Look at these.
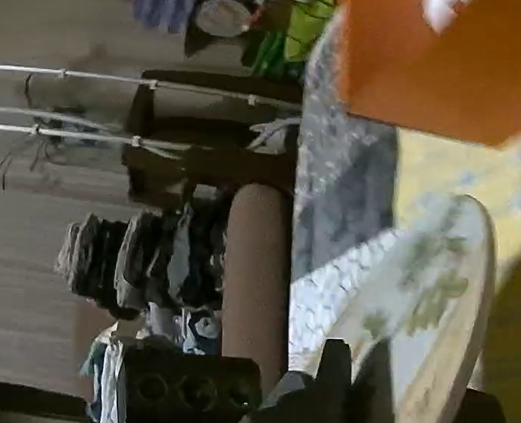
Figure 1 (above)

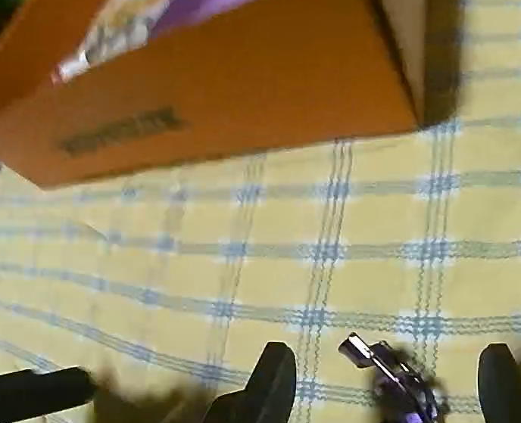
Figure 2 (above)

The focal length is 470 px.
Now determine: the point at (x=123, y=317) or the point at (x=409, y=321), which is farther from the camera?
the point at (x=123, y=317)
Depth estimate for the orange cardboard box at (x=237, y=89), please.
0.19 meters
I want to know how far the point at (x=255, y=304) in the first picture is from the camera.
1.08 meters
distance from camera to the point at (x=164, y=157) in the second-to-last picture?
1.43 meters
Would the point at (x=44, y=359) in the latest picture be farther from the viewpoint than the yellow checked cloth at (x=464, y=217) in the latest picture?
yes
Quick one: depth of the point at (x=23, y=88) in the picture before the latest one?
1.67 meters
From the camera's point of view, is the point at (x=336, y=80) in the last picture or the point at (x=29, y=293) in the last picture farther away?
the point at (x=29, y=293) in the last picture
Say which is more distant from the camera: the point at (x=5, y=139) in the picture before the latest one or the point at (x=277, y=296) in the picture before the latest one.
the point at (x=5, y=139) in the picture before the latest one
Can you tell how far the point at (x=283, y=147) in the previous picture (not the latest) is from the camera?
1.53 meters
